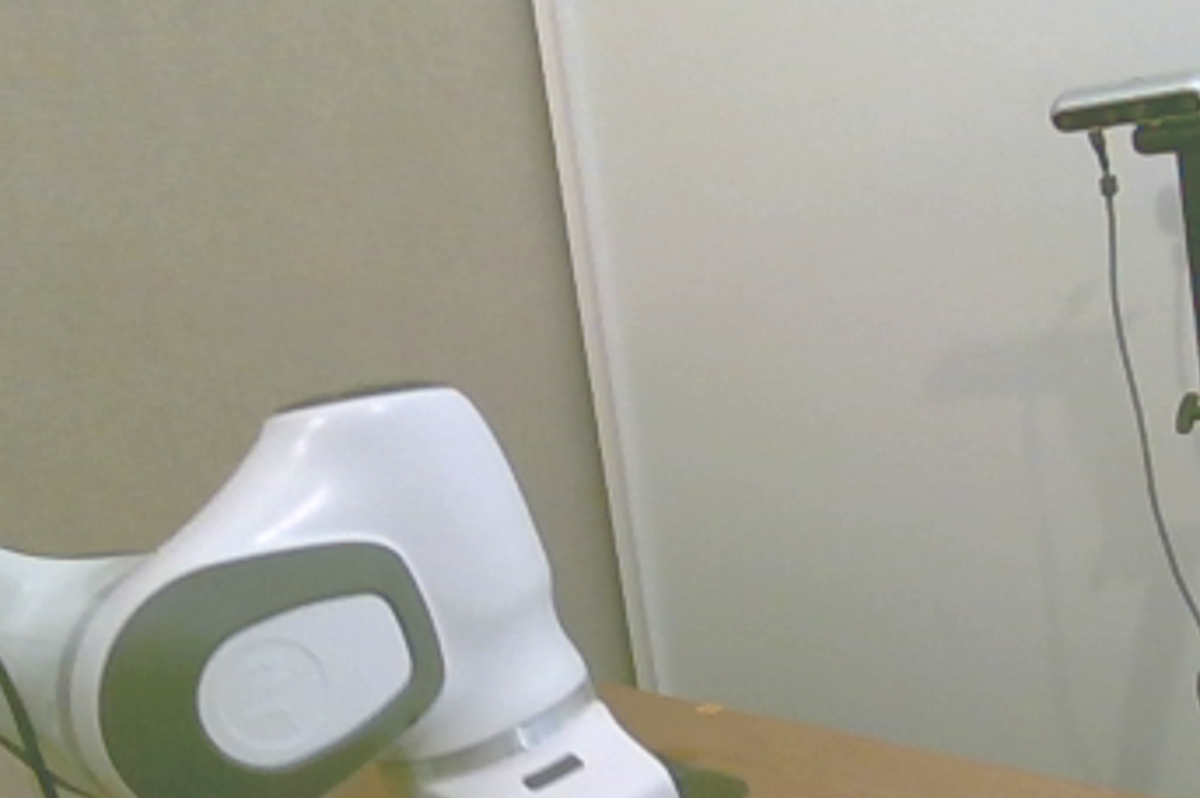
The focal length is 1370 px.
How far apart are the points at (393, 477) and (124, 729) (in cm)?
11.8
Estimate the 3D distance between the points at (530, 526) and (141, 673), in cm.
14.8
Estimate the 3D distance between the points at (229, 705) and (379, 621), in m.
0.054
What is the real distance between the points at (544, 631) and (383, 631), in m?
0.074
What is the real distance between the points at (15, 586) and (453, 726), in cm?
17.1
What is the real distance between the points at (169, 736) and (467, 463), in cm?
13.6
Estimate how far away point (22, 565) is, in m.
0.507
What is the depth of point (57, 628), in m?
0.478
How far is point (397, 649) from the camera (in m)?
0.449
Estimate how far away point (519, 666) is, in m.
0.493
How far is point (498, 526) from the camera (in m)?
0.490
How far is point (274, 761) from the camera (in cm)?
42.3
